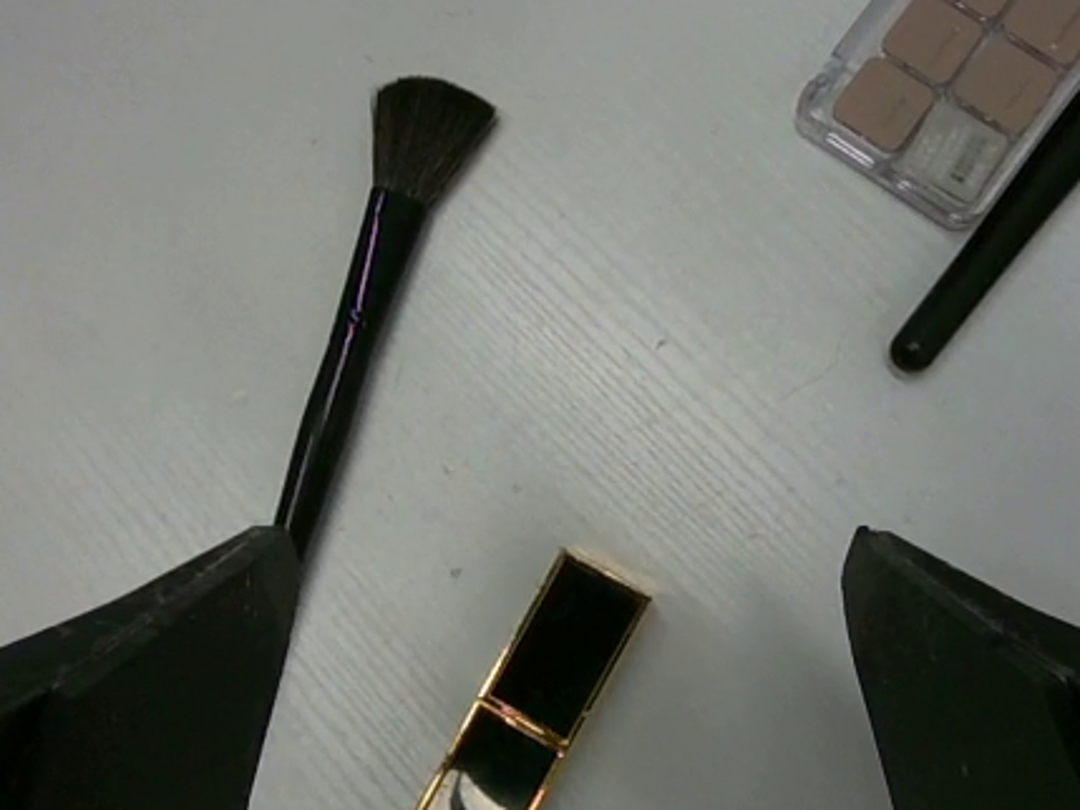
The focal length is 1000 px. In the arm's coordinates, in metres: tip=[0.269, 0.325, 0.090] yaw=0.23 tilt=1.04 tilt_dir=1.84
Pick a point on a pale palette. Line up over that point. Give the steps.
Pale palette: pixel (1038, 1)
Where the gripper would land: (590, 563)
Gap right in the image ≈ 0.109 m
Gap up in the image ≈ 0.133 m
Image right, in the arm's axes = (cos(yaw), sin(yaw)) = (cos(0.23), sin(0.23)) = (0.974, 0.228)
Image up, in the arm's axes = (-sin(yaw), cos(yaw)) = (-0.228, 0.974)
Move = gap right × image right + gap up × image up = 0.109 × (0.974, 0.228) + 0.133 × (-0.228, 0.974) = (0.076, 0.154) m
New position = tip + move = (0.269, 0.325) + (0.076, 0.154) = (0.345, 0.479) m
Length of the move = √(0.076² + 0.154²) = 0.172 m
Lined up already (within 0.02 m)? 0.172 ≥ 0.02, so no
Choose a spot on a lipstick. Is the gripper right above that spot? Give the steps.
Lipstick: pixel (527, 723)
Where the gripper would land: (590, 563)
Gap right in the image ≈ -0.014 m
Gap up in the image ≈ -0.034 m
Image right, in the arm's axes = (cos(yaw), sin(yaw)) = (cos(0.23), sin(0.23)) = (0.974, 0.228)
Image up, in the arm's axes = (-sin(yaw), cos(yaw)) = (-0.228, 0.974)
Move = gap right × image right + gap up × image up = -0.014 × (0.974, 0.228) + (-0.034) × (-0.228, 0.974) = (-0.006, -0.036) m
New position = tip + move = (0.269, 0.325) + (-0.006, -0.036) = (0.263, 0.289) m
Length of the move = √((-0.006)² + (-0.036)²) = 0.036 m
Lined up (within 0.02 m)? 0.036 ≥ 0.02, so no
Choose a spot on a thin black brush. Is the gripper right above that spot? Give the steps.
Thin black brush: pixel (366, 305)
Where the gripper would land: (590, 563)
Gap right in the image ≈ -0.055 m
Gap up in the image ≈ 0.063 m
Image right, in the arm's axes = (cos(yaw), sin(yaw)) = (cos(0.23), sin(0.23)) = (0.974, 0.228)
Image up, in the arm's axes = (-sin(yaw), cos(yaw)) = (-0.228, 0.974)
Move = gap right × image right + gap up × image up = -0.055 × (0.974, 0.228) + 0.063 × (-0.228, 0.974) = (-0.068, 0.049) m
New position = tip + move = (0.269, 0.325) + (-0.068, 0.049) = (0.201, 0.374) m
Length of the move = √((-0.068)² + 0.049²) = 0.084 m
Lined up (within 0.02 m)? 0.084 ≥ 0.02, so no
